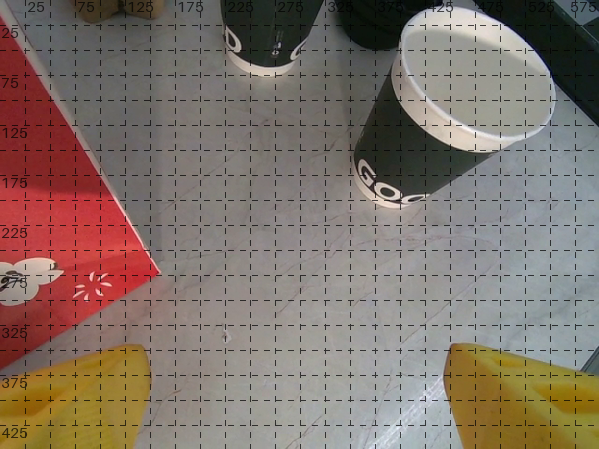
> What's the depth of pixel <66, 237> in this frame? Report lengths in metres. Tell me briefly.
Approximately 0.139 meters.
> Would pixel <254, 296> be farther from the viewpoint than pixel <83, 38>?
No.
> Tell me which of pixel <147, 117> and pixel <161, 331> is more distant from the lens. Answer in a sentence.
Pixel <147, 117> is farther.
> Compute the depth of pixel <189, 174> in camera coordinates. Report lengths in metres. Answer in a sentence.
The depth is 0.250 meters.
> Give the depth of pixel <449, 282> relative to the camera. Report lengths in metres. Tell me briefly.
0.261 meters from the camera.
